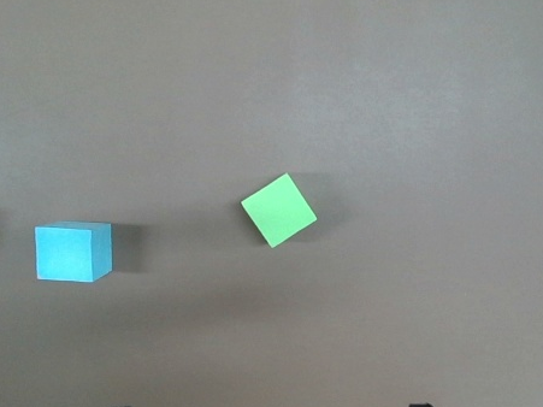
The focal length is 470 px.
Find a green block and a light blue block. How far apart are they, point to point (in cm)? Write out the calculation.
Green block: pixel (278, 208), depth ≈ 49.9 cm
Light blue block: pixel (72, 252), depth ≈ 50.4 cm
Offset across the image ≈ 22.9 cm
Depth offset = 50.4 - 49.9 = 0.5 cm
Distance = sqrt(offset across the image^2 + depth offset^2) = sqrt(22.9^2 + 0.5^2) = 22.9 cm
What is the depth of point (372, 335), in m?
0.585
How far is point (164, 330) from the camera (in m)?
0.580
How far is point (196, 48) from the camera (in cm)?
52.7
